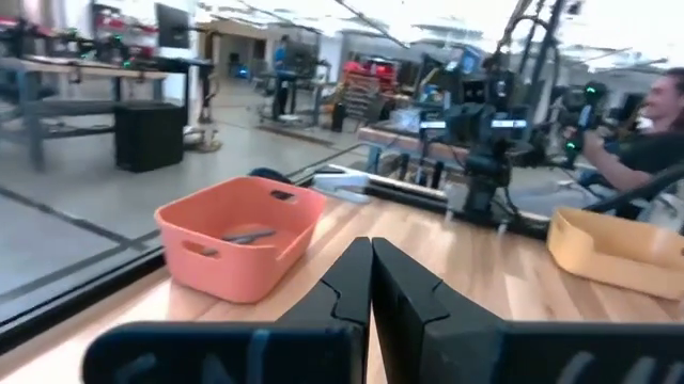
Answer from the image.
* **distance from camera to the surface at (249, 45):** 16 ft
* **closer to camera (the surface at (560, 312) vs the surface at (31, 241)):** the surface at (560, 312)
* **farther one between the surface at (564, 298) and the surface at (227, 158):** the surface at (227, 158)
* **the surface at (624, 75) depth estimate:** 12 ft
